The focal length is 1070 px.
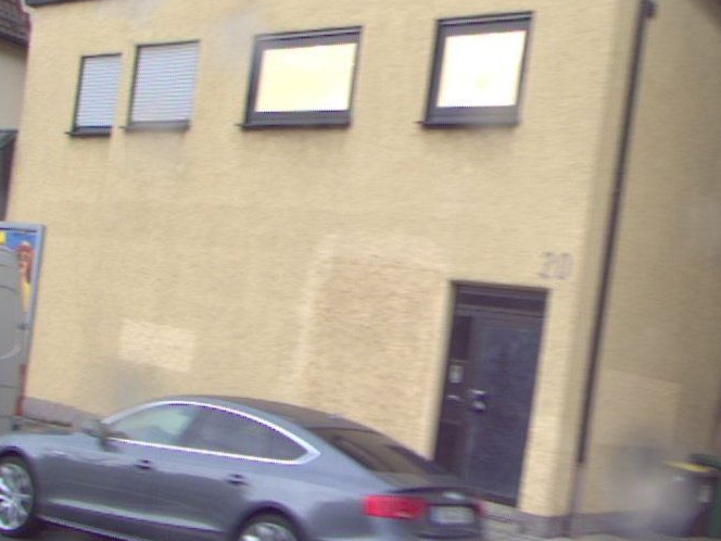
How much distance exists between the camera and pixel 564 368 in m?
11.8

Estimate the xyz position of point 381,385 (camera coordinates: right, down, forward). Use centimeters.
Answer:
(27, 138, 1336)

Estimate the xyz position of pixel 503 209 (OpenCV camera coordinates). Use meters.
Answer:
(1.68, -0.69, 12.57)

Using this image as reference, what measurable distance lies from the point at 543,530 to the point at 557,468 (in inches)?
26.6

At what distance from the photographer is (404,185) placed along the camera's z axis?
13.6 m

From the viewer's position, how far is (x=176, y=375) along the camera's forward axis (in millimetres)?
15846

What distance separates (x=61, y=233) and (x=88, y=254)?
0.84m

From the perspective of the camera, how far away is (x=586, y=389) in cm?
1205

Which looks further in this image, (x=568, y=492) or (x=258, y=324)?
(x=258, y=324)

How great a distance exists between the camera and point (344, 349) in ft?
45.5

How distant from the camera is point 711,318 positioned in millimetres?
14731

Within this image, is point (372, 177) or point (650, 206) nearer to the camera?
point (650, 206)

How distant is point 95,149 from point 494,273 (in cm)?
839

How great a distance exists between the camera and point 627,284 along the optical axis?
12741 millimetres

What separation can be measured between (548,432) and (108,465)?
5216 millimetres

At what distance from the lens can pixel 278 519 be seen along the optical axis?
24.5ft

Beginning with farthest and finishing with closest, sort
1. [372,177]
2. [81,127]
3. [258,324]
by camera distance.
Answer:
1. [81,127]
2. [258,324]
3. [372,177]

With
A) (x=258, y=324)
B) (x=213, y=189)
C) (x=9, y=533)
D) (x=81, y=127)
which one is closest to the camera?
(x=9, y=533)

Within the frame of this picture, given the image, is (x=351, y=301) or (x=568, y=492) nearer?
(x=568, y=492)

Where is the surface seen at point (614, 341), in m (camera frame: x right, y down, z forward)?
(3.02, 0.80, 12.55)

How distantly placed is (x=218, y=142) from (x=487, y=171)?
475 centimetres

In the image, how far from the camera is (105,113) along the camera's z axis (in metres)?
18.3

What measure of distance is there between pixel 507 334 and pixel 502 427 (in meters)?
1.05
